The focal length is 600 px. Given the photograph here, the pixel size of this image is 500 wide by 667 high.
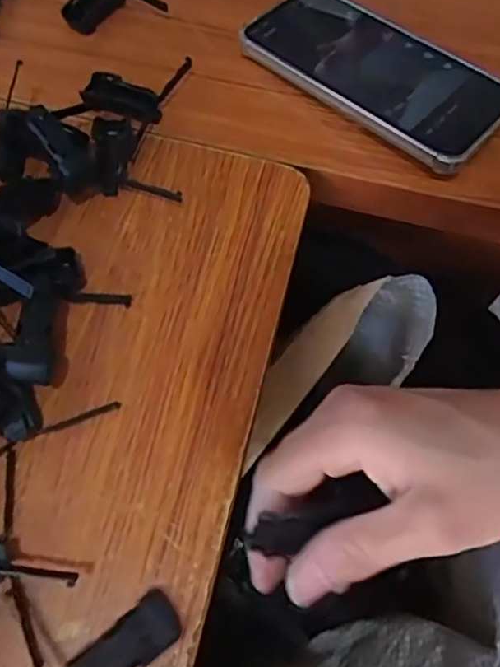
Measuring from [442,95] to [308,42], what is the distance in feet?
0.30

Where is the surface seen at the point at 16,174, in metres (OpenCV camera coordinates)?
(-0.131, -0.089, 0.328)

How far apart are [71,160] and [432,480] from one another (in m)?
0.23

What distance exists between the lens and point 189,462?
10.89 inches

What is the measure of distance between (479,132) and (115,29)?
0.24 m

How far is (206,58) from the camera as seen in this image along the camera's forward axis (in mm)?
384

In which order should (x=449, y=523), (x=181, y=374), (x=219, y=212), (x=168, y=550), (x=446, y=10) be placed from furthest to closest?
(x=446, y=10) → (x=219, y=212) → (x=181, y=374) → (x=168, y=550) → (x=449, y=523)

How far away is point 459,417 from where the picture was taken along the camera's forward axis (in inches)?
8.27

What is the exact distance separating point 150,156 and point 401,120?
0.15 metres

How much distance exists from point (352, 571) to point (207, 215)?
19.6 cm

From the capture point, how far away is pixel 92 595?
254 millimetres

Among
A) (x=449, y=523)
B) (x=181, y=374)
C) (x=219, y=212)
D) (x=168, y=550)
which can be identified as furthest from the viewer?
(x=219, y=212)

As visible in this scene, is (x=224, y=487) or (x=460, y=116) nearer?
(x=224, y=487)

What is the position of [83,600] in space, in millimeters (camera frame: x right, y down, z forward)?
(-68, 107, 253)

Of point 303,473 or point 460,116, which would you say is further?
point 460,116

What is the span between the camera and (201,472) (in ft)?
0.90

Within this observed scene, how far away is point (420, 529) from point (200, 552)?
0.10 m

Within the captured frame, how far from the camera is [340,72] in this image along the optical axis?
14.20 inches

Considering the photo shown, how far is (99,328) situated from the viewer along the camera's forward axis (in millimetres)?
300

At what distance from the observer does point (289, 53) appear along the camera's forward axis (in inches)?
14.38

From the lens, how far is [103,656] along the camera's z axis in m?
0.23

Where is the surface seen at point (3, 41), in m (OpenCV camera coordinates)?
(-0.163, -0.193, 0.379)

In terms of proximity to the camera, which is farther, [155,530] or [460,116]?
[460,116]
